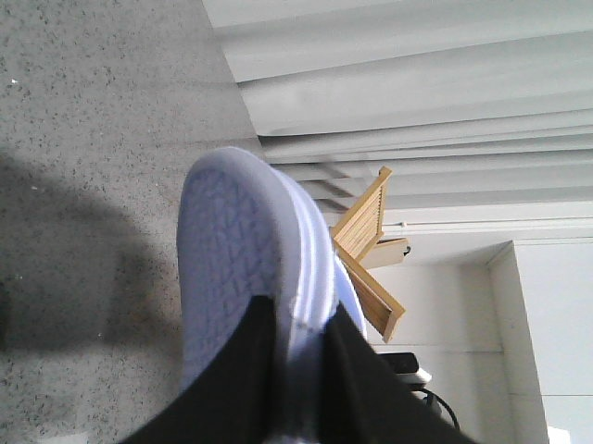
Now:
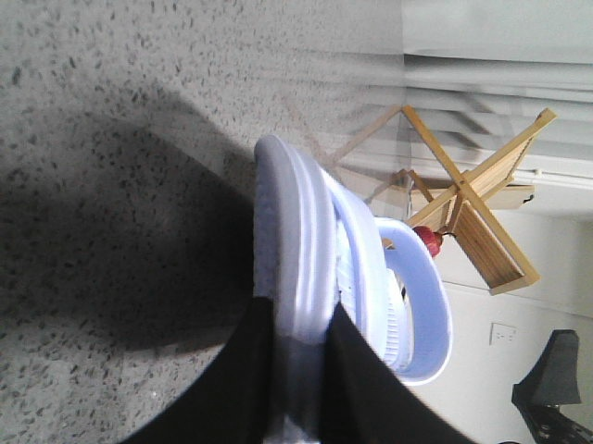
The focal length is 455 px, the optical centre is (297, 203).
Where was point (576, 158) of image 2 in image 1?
[428, 207]
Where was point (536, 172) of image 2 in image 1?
[402, 225]
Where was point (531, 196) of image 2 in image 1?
[408, 248]
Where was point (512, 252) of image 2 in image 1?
[380, 292]
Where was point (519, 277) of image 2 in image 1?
[392, 314]
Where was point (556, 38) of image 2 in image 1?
[371, 109]
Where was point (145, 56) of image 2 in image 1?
out of view
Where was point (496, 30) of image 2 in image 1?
[324, 108]
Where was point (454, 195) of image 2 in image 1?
hidden
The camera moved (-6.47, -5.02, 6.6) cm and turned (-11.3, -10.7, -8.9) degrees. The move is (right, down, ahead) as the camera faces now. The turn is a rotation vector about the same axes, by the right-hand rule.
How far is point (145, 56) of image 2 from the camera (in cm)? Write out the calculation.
Same point in image 1: out of view, so can't triangulate
Depth: about 15.0 cm
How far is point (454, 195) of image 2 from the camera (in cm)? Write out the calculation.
Same point in image 1: hidden, so can't triangulate
Depth: about 90.2 cm
